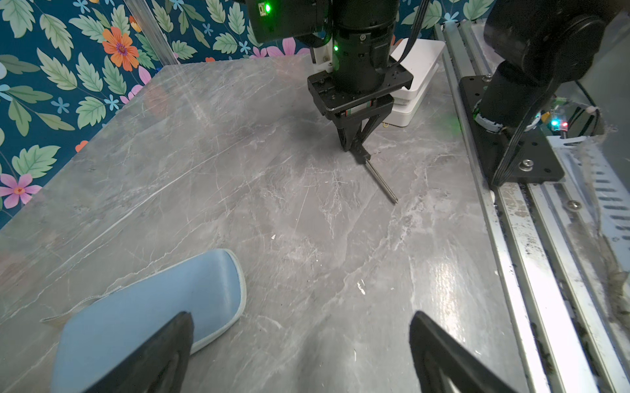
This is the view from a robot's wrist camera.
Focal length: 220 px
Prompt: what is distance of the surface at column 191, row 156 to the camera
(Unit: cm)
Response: 39.0 cm

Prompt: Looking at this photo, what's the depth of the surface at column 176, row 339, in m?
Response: 0.079 m

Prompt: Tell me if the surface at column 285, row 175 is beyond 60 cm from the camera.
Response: nope

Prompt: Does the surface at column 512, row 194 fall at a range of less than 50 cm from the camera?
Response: yep

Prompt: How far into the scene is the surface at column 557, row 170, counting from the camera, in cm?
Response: 24.9 cm

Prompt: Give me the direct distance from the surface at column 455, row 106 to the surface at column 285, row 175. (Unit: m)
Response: 0.292 m

